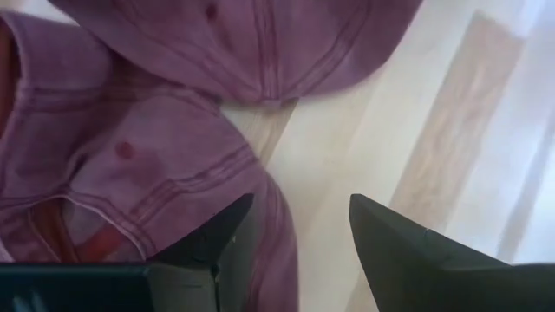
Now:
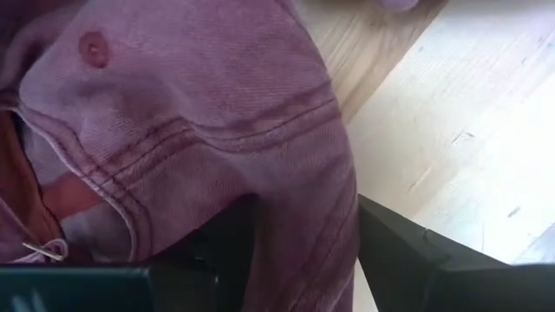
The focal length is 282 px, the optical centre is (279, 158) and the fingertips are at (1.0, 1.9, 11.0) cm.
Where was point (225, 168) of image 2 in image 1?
[198, 203]
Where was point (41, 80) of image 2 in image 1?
[91, 173]
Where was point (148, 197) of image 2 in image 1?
[155, 233]
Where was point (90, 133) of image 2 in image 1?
[118, 199]
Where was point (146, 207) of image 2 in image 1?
[154, 242]
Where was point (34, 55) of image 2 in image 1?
[81, 162]
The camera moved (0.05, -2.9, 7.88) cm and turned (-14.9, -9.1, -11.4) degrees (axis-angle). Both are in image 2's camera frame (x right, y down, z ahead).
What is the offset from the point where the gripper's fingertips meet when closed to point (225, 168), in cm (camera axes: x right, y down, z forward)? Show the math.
Same point in image 1: (198, 203)
Lens distortion: small
Corrected for the turn = (198, 203) rotated by (14.9, 9.1, 11.4) degrees = (245, 117)
Disparity in y = 117 - 168 = -51 px
Pixels from centre = 117 - 158 = -41 px
Depth = (focal length × move down - pixels from centre × move ahead) / disparity = (282 × (-2.9) - (-41) × 7.88) / (-51) = (-817.8 - (-323.08)) / (-51) = -494.72 / (-51) = 9.7 cm
Right of the camera = (x - centre x) × depth / focal length = (225 - 279) × 9.7 / 282 = -1.9 cm
Down from the camera = (y - centre y) × depth / focal length = (168 - 158) × 9.7 / 282 = 0.3 cm
From the fingertips = (right, down, depth) - fingertips = (-1.9, 0.3, 9.7) - (1.0, 1.9, 11.0) = (-2.9, -1.6, -1.3) cm
Would closing now pinch that exact spot? no
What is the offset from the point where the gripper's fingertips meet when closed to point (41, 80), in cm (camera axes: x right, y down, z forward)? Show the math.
Same point in image 1: (91, 173)
Lens distortion: small
Corrected for the turn = (91, 173) rotated by (14.9, 9.1, 11.4) degrees = (152, 69)
Disparity in x = 152 - 41 = 111 px
Pixels from centre = 152 - 279 = -127 px
Depth = (focal length × move right - pixels from centre × move ahead) / disparity = (282 × 0.05 - (-127) × 7.88) / 111 = (14.1 - (-1000.76)) / 111 = 1014.86 / 111 = 9.1 cm
Right of the camera = (x - centre x) × depth / focal length = (41 - 279) × 9.1 / 282 = -7.7 cm
Down from the camera = (y - centre y) × depth / focal length = (80 - 158) × 9.1 / 282 = -2.5 cm
From the fingertips = (right, down, depth) - fingertips = (-7.7, -2.5, 9.1) - (1.0, 1.9, 11.0) = (-8.7, -4.4, -1.9) cm
Would closing now pinch that exact spot? no
